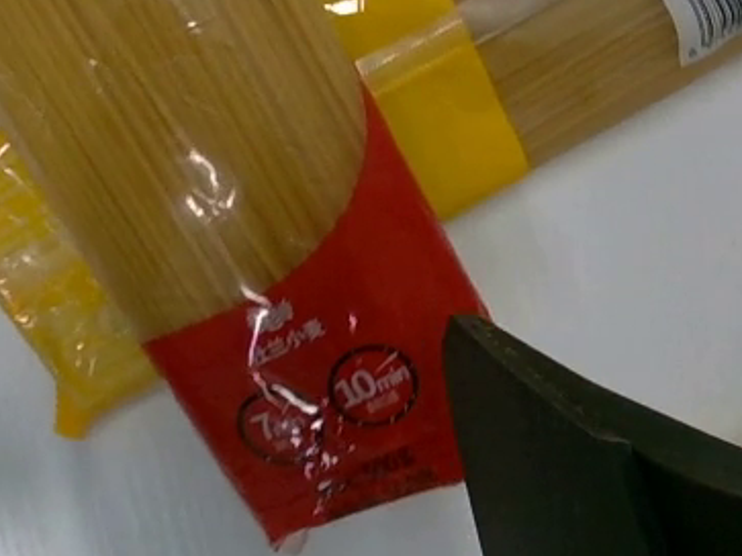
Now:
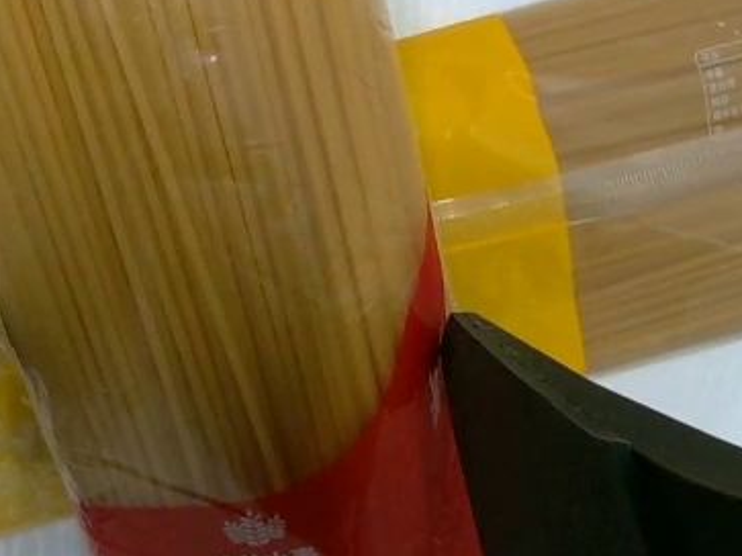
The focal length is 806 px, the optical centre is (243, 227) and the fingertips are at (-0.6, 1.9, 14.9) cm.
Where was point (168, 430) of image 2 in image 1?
[192, 260]
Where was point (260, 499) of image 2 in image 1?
[268, 290]
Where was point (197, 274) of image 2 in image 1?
[177, 133]
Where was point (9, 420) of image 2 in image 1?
[88, 303]
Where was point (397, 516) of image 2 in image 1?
[381, 279]
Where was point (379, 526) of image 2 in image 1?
[369, 289]
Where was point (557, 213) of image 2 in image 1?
[463, 37]
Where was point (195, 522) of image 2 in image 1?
[227, 325]
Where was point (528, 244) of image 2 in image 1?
[447, 68]
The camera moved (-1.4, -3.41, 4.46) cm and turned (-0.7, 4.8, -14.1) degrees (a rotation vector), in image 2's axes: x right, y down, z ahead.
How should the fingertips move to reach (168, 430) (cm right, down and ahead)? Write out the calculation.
Match in image 1: (192, 260)
Lens distortion: small
Corrected for the turn = (192, 260) rotated by (0.7, -4.8, 14.1) degrees = (119, 229)
Parallax in y = 229 - 430 = -201 px
Pixels from centre = 229 - 227 = 2 px
Depth = (focal length * move down - pixels from centre * move ahead) / parallax = (806 * (-3.41) - 2 * 4.46) / (-201) = (-2748.46 - 8.92) / (-201) = -2757.38 / (-201) = 13.7 cm
Right of the camera = (x - centre x) * depth / focal length = (168 - 243) * 13.7 / 806 = -1.3 cm
Down from the camera = (y - centre y) * depth / focal length = (430 - 227) * 13.7 / 806 = 3.5 cm
From the fingertips = (right, down, depth) - fingertips = (-1.3, 3.5, 13.7) - (-0.6, 1.9, 14.9) = (-0.7, 1.6, -1.2) cm
Is that point where the fingertips would close? yes
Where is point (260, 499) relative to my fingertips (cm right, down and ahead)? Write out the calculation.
Match in image 1: (268, 290)
Lens distortion: small
Corrected for the turn = (268, 290) rotated by (0.7, -4.8, 14.1) degrees = (186, 276)
Parallax in y = 276 - 499 = -223 px
Pixels from centre = 276 - 227 = 49 px
Depth = (focal length * move down - pixels from centre * move ahead) / parallax = (806 * (-3.41) - 49 * 4.46) / (-223) = (-2748.46 - 218.54) / (-223) = -2967 / (-223) = 13.3 cm
Right of the camera = (x - centre x) * depth / focal length = (260 - 243) * 13.3 / 806 = 0.3 cm
Down from the camera = (y - centre y) * depth / focal length = (499 - 227) * 13.3 / 806 = 4.5 cm
From the fingertips = (right, down, depth) - fingertips = (0.3, 4.5, 13.3) - (-0.6, 1.9, 14.9) = (0.9, 2.6, -1.6) cm
Is that point where the fingertips would close? maybe
